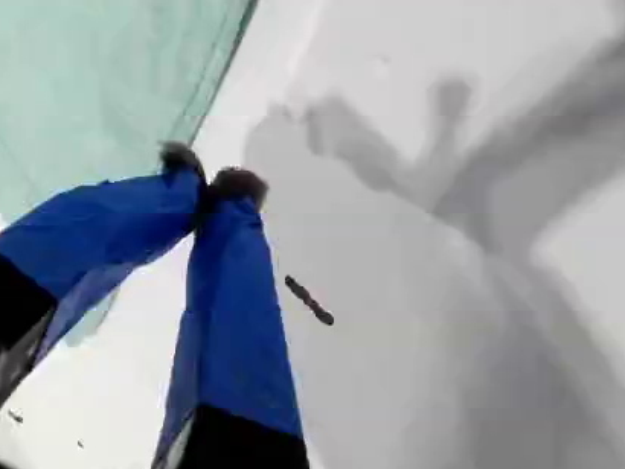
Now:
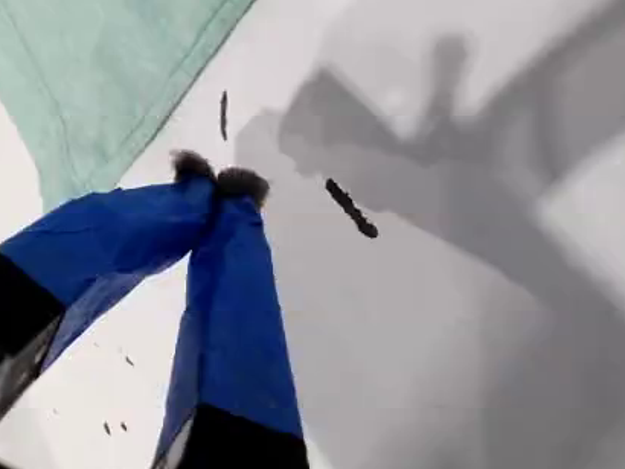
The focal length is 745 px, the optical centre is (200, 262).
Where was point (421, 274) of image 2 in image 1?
[372, 352]
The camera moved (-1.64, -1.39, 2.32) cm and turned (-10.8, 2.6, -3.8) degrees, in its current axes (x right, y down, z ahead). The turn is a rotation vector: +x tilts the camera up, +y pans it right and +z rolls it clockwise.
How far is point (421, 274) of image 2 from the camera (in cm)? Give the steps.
Match in image 1: (372, 352)
Lens distortion: small
Without the rotation = (372, 352) rotated by (10.8, -2.6, 3.8) degrees = (334, 221)
Parallax in x = 334 - 421 = -87 px
Pixels from centre = 334 - 200 = 134 px
Depth = (focal length × move right - pixels from centre × move ahead) / parallax = (745 × (-1.64) - 134 × 2.32) / (-87) = (-1221.8 - 310.88) / (-87) = -1532.68 / (-87) = 17.6 cm
